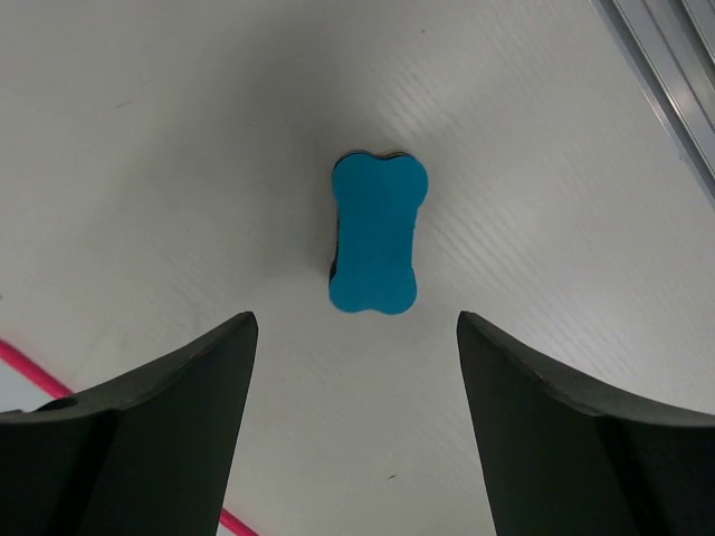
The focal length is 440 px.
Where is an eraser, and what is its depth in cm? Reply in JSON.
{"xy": [377, 248], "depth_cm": 19.1}
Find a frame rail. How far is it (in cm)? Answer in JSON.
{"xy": [670, 67], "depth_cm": 17.5}
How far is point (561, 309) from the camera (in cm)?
21.8
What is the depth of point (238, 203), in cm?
19.7
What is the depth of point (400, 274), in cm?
19.6
